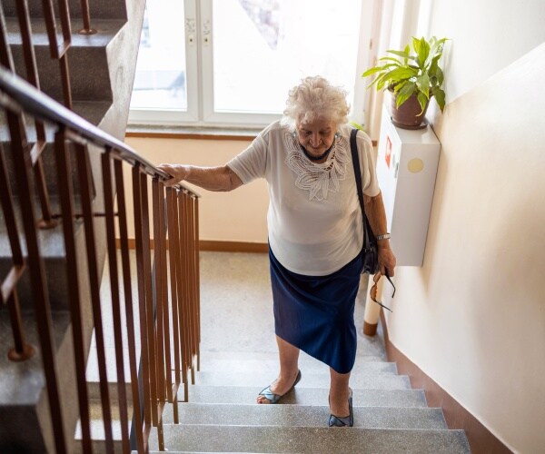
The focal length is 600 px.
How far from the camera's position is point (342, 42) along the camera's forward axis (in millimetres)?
4211

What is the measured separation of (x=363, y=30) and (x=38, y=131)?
3083 millimetres

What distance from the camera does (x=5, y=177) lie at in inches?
42.6

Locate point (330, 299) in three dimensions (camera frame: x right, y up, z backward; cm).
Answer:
(23, -29, -242)

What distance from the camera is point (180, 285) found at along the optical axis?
2338 mm

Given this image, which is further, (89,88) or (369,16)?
(369,16)

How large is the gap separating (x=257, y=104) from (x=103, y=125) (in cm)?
272

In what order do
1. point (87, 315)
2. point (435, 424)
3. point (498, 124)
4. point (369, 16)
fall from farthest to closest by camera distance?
1. point (369, 16)
2. point (435, 424)
3. point (498, 124)
4. point (87, 315)

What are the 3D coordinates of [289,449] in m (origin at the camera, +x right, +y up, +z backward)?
(0.06, -0.86, -2.32)

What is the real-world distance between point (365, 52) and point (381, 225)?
212cm

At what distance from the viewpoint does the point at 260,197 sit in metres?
4.50

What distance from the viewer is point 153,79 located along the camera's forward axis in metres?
4.36

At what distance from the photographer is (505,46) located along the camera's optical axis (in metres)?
2.01

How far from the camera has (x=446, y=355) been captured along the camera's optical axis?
8.51ft

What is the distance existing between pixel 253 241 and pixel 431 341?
216cm

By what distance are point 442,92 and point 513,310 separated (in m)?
1.10

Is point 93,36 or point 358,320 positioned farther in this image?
point 358,320

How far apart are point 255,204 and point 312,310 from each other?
2.15m

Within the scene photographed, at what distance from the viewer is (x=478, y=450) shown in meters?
2.18

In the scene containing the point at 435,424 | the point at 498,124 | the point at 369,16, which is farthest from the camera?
the point at 369,16

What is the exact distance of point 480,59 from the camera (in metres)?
2.23

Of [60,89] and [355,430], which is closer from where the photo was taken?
[60,89]

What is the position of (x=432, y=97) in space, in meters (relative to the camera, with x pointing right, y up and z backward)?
(0.76, 0.61, -2.86)
